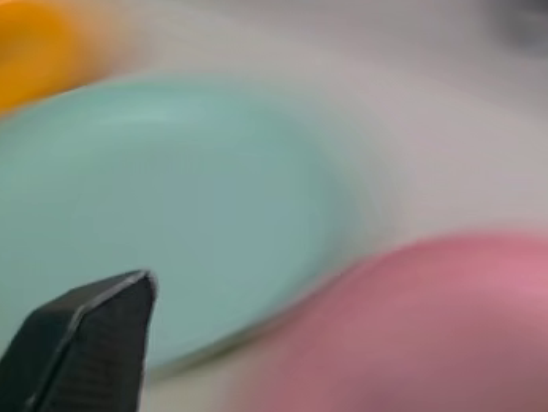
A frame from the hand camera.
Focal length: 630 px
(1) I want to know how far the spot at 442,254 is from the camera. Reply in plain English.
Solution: The camera sees the spot at 442,254 at a depth of 25.1 cm.
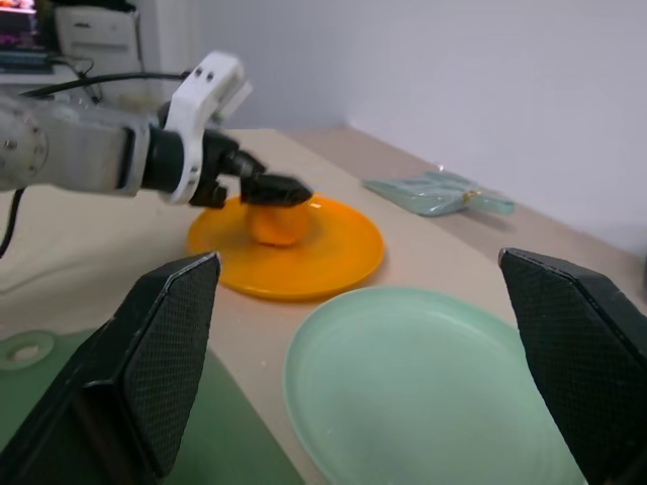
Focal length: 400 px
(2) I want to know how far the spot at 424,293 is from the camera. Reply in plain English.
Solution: The camera sees the spot at 424,293 at a depth of 36.7 cm.
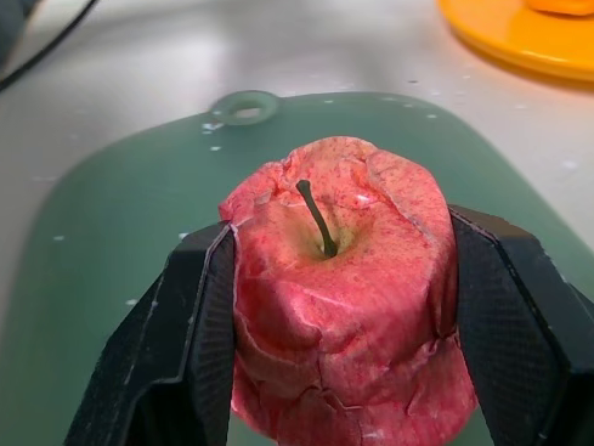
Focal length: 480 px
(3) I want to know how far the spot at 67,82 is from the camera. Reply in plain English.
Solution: The camera sees the spot at 67,82 at a depth of 30.7 cm.
